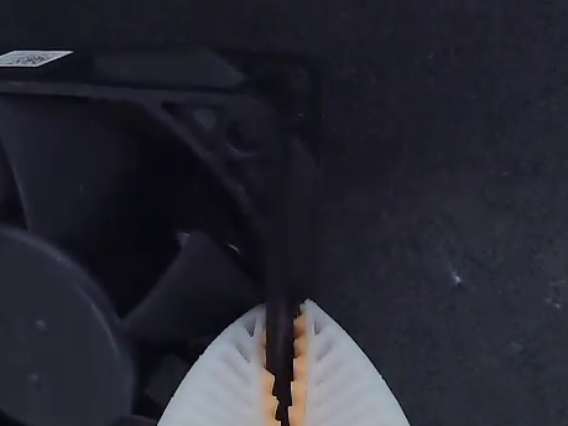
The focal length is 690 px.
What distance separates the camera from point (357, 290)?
0.157m

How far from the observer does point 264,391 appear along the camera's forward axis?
12.1cm

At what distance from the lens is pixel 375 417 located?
11.3 cm

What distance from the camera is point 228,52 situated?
138 millimetres

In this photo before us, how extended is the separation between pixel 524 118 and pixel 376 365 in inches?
2.74

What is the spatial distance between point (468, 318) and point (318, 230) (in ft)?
0.136

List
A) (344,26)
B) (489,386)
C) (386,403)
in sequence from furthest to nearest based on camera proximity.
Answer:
(489,386) > (344,26) > (386,403)

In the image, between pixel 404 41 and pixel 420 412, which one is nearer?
pixel 404 41

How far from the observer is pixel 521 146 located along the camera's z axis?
0.454 ft

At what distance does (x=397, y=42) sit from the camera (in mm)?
135

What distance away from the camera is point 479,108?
13.7 cm

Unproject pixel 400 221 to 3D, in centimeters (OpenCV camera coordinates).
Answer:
(2.6, 0.2, 14.9)

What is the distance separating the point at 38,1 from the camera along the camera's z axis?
0.143 meters

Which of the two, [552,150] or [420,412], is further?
[420,412]

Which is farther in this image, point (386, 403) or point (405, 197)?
point (405, 197)

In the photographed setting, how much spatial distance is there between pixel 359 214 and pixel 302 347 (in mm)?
35

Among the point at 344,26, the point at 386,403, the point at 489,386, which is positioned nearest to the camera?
the point at 386,403

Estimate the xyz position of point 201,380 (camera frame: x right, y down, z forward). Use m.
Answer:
(-0.015, 0.030, 0.119)

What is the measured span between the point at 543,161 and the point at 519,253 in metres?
0.022

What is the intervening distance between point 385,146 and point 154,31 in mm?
56

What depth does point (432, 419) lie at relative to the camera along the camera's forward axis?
166 millimetres

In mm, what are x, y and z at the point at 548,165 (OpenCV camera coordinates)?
(58, -10, 139)
